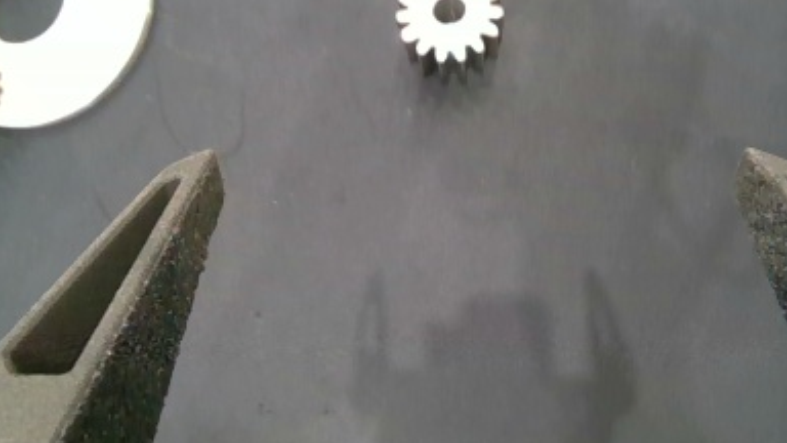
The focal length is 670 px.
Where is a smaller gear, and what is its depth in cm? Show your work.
Position in the image: (451, 15)
Opposite edges: (398, 11), (500, 22)
Size in pixels = √((500 − 398)² + (22 − 11)²) = 103 px
Actual size ≈ 4.8 cm
Distance from the camera = focal length × actual size / size in pixels = 670 × 4.8 / 103 = 31.2 cm
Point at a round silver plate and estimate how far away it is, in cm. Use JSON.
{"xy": [64, 68], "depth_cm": 35.1}
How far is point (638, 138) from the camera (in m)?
0.324
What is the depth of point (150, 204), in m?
0.107
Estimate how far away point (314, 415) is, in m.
0.323
